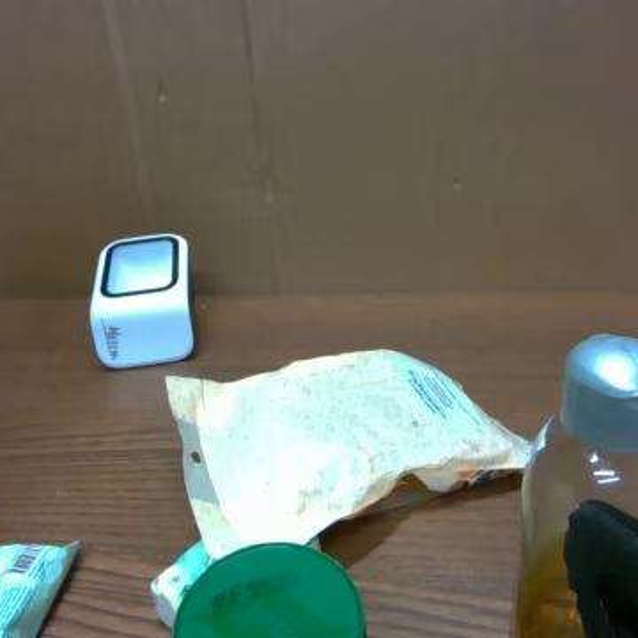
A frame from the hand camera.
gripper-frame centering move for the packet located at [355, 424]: Right by 1 inch; down by 5 inches.
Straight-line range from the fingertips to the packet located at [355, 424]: 10 inches.
